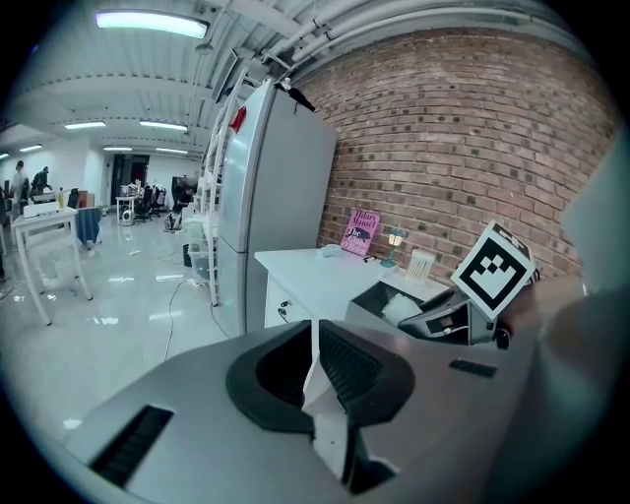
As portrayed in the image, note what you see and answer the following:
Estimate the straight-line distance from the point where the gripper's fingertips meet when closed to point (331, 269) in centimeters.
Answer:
41.3

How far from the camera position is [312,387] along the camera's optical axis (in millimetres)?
450

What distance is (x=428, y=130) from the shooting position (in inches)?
20.54

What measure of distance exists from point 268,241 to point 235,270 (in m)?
0.22

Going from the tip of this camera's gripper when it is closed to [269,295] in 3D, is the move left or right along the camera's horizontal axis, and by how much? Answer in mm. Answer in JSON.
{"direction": "left", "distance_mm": 188}

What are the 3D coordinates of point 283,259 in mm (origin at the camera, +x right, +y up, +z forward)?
(-109, -34, 530)

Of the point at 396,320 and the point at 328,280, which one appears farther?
the point at 328,280

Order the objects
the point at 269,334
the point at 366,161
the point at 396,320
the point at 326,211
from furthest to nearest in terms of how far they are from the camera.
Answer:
the point at 326,211
the point at 366,161
the point at 396,320
the point at 269,334

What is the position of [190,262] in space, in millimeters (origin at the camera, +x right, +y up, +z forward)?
(-1629, -162, 1627)

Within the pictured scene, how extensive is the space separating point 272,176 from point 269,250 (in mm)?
371

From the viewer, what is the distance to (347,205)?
90.9cm

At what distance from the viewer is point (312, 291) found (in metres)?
0.35

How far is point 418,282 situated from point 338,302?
198 millimetres

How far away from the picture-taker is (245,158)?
0.55 metres

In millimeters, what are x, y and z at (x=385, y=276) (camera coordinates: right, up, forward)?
(162, -59, 316)

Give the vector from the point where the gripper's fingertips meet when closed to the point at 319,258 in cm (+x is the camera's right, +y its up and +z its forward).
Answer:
(1.4, 1.9, 49.9)

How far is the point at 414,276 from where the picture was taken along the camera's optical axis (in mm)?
308

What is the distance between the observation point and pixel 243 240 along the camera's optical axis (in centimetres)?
65.0

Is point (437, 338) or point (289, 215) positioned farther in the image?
point (289, 215)

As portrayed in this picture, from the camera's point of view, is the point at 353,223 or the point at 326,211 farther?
the point at 326,211

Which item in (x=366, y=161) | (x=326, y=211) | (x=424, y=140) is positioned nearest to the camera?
(x=424, y=140)

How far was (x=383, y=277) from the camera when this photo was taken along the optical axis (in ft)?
1.02

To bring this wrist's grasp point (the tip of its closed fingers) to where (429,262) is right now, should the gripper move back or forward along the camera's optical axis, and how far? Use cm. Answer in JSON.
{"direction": "forward", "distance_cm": 18.1}

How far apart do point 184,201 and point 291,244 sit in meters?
4.84

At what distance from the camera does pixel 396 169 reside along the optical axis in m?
0.68

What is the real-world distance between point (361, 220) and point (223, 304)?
1.12m

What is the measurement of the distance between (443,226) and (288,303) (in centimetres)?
73.7
